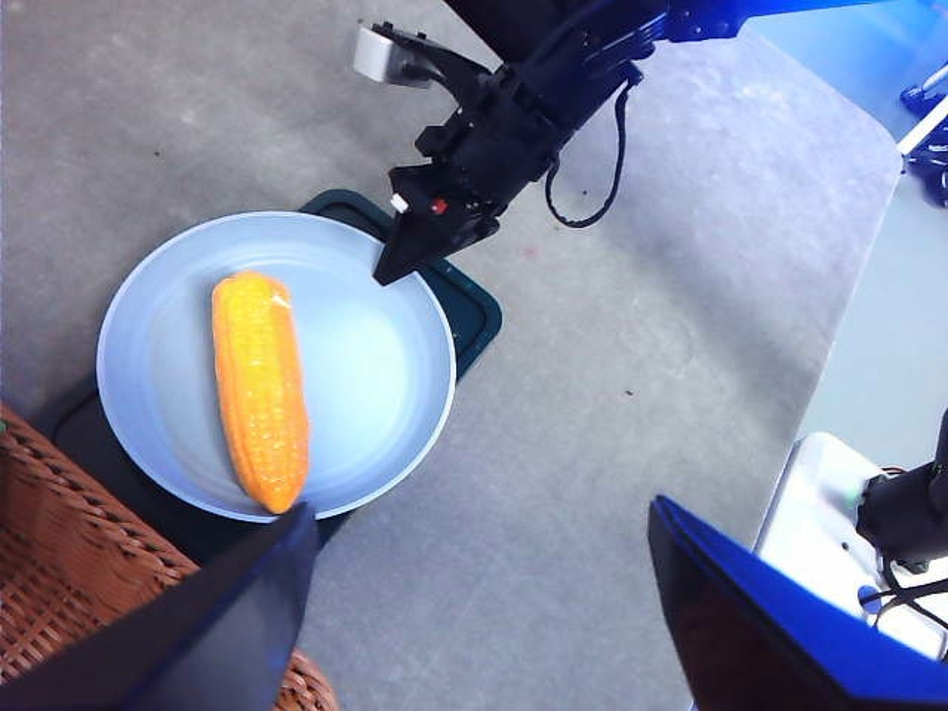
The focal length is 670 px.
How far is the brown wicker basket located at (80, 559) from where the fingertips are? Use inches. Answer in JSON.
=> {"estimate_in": 11.2}
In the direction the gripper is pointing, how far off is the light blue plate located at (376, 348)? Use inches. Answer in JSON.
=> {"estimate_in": 12.6}
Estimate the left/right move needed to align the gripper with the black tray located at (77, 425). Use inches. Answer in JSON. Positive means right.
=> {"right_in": -9.0}
